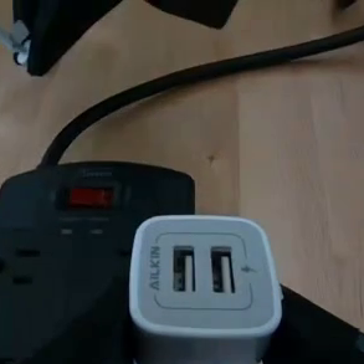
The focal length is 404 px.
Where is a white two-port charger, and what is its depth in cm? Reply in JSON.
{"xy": [204, 292], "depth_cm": 8.4}
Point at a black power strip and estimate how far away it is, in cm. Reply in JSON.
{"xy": [52, 249], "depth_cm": 17.2}
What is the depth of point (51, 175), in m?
0.194
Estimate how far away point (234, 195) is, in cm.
21.5
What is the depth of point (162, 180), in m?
0.189
